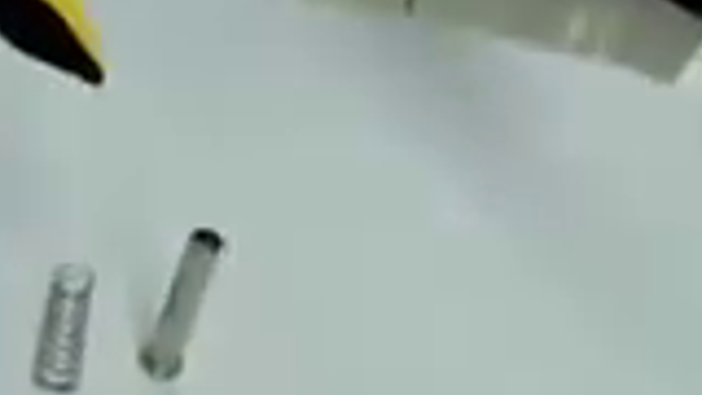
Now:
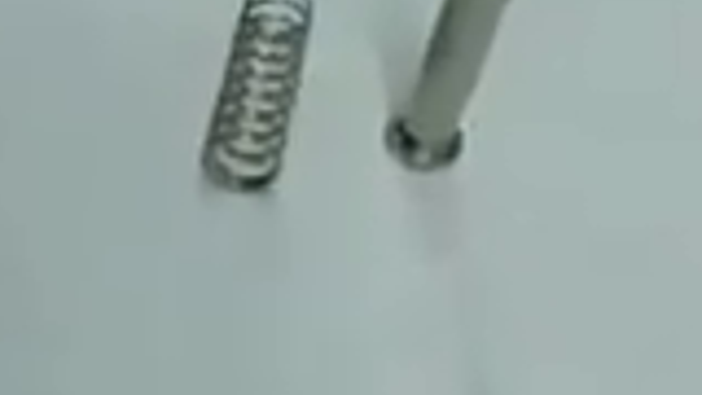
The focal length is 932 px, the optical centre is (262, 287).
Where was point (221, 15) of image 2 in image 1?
[37, 283]
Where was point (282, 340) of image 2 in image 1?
out of view
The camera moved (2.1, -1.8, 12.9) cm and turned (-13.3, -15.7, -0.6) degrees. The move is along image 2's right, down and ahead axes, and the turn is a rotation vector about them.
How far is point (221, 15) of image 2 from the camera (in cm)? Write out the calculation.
Match in image 1: (37, 283)
Lens distortion: too large to triangulate
Depth ≈ 21.1 cm
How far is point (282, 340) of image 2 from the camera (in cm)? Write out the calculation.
Match in image 1: out of view, so can't triangulate
Depth ≈ 16.2 cm
